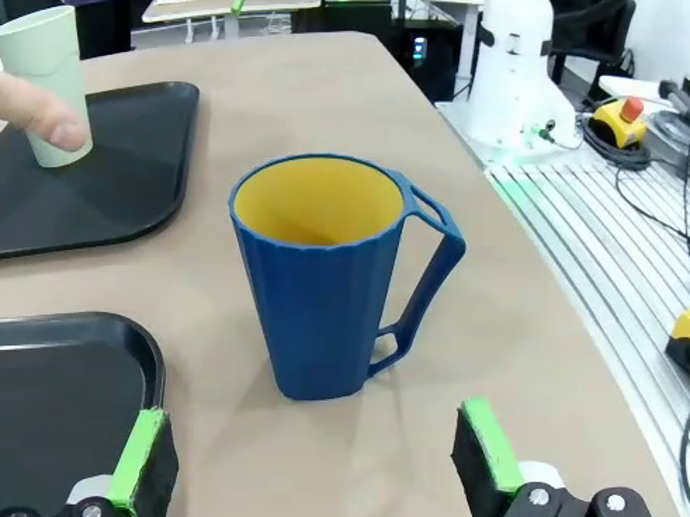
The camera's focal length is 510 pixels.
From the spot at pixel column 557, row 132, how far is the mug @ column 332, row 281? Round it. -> Roughly 73 cm.
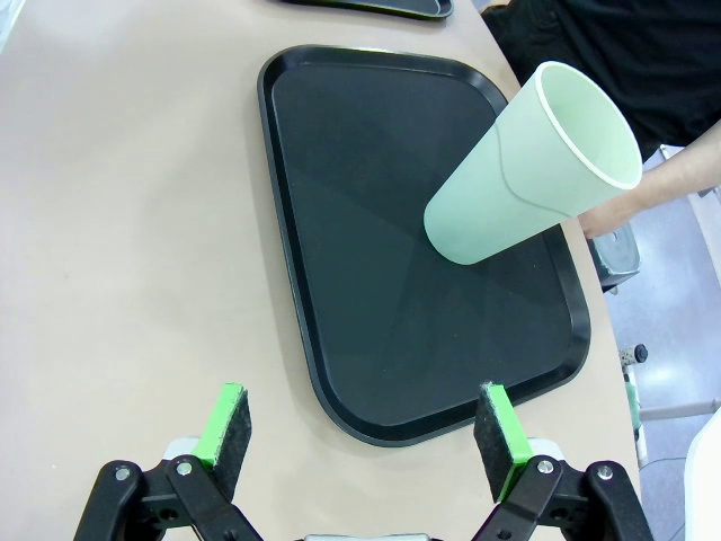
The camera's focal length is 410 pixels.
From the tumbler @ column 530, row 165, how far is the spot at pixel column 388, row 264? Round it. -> Roughly 14 cm.
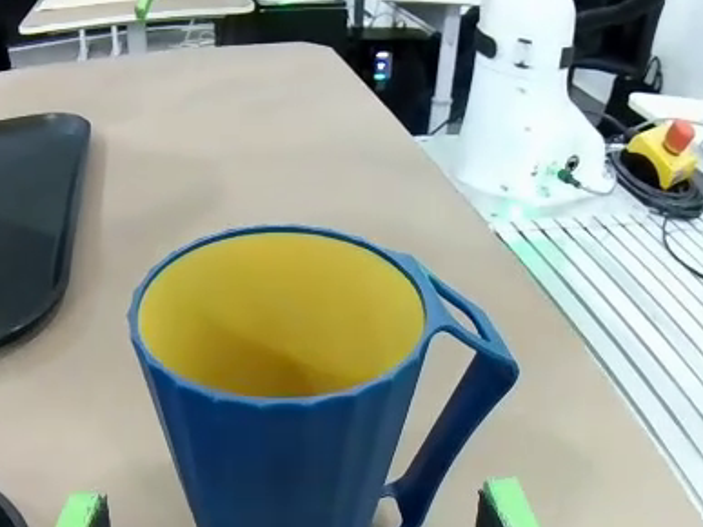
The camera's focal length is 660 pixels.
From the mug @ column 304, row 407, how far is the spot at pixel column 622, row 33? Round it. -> Roughly 288 cm.
